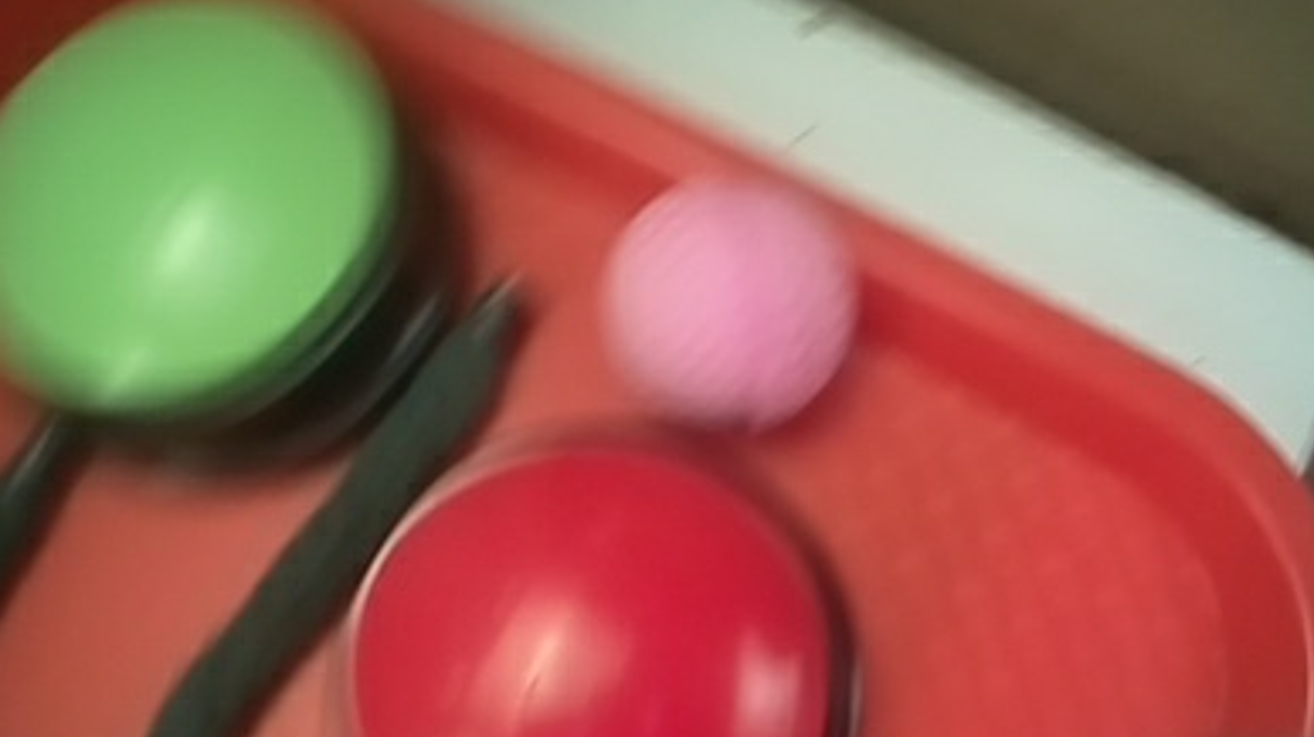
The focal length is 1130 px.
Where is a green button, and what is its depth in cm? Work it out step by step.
Pixel: (181, 188)
Opposite edges: (7, 371), (343, 34)
Apparent size = sqrt((343 - 7)^2 + (371 - 34)^2) = 476 px
Physical size: about 7.7 cm
Depth = focal length * physical size / apparent size = 1130 * 7.7 / 476 = 18.3 cm
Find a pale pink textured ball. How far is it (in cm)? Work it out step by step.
Pixel: (731, 273)
Opposite edges: (602, 303), (853, 303)
Apparent size = 853 - 602 = 251 px
Physical size: about 4.1 cm
Depth = focal length * physical size / apparent size = 1130 * 4.1 / 251 = 18.5 cm
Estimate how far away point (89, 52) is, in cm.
17.8
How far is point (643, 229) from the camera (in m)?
0.18
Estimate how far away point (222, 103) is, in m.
0.17
